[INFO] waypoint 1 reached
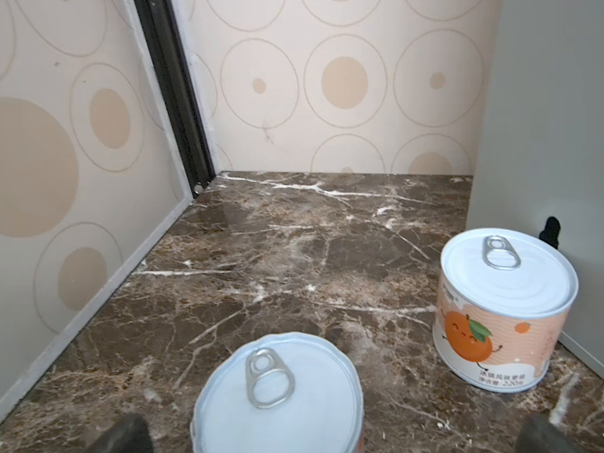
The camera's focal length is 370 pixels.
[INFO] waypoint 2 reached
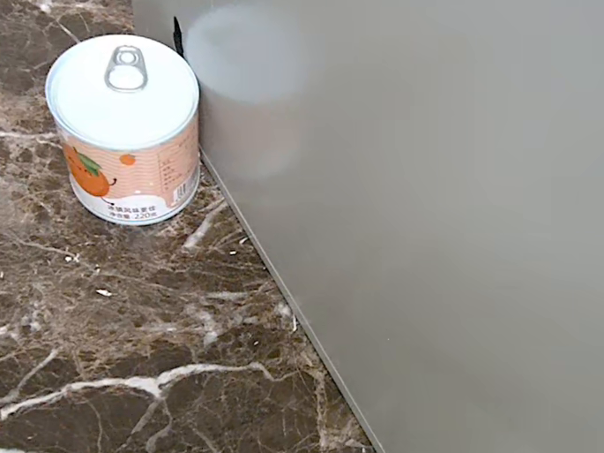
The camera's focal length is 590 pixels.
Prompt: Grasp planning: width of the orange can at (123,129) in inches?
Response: Approximately 2.8 inches

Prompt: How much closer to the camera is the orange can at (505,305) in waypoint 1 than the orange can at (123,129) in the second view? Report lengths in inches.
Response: 3.9 inches

